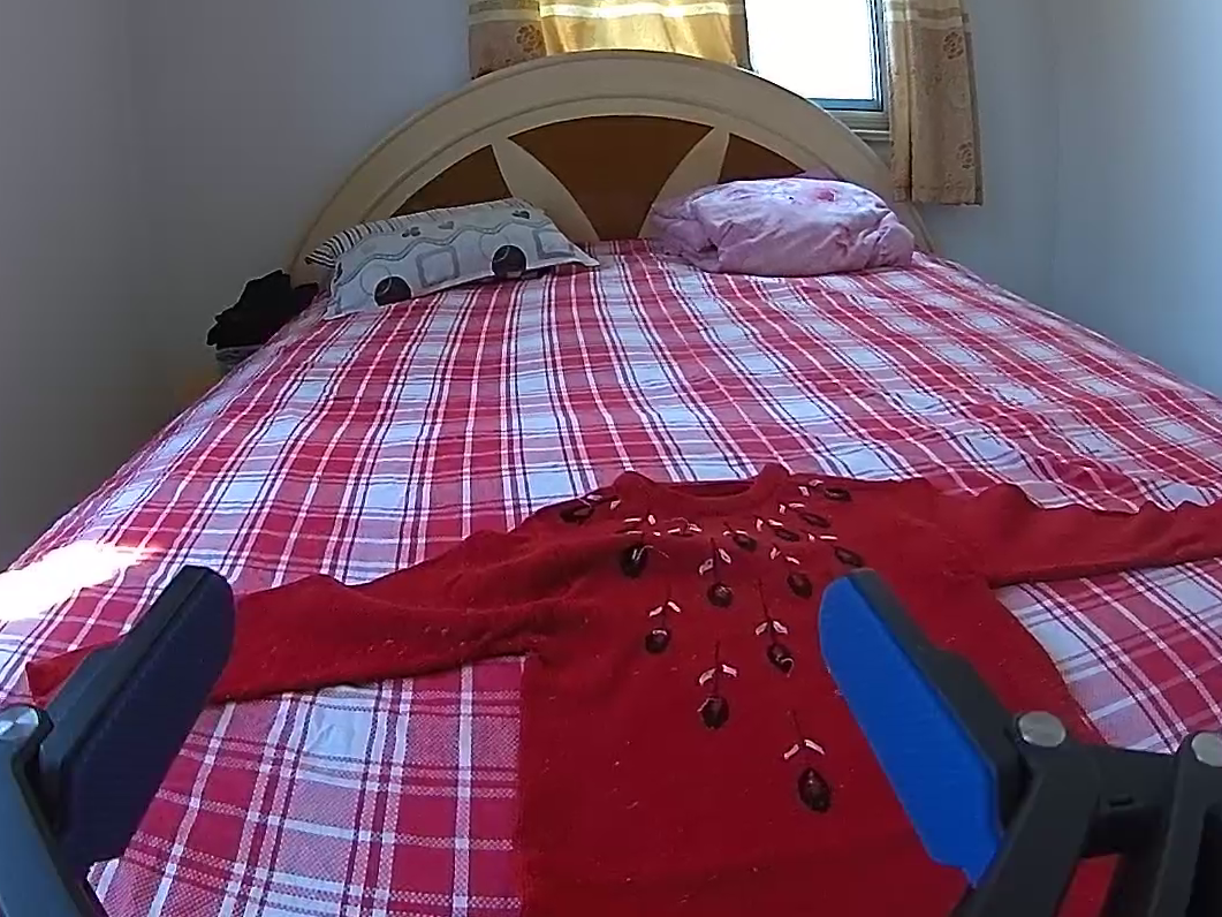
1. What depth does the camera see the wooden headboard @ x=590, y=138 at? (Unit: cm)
About 193.0 cm.
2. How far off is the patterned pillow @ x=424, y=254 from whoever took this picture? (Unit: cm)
Depth: 156.3 cm.
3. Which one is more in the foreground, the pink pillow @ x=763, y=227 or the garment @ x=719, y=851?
The garment.
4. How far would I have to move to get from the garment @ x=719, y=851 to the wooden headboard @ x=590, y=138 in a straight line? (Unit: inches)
73.4 in
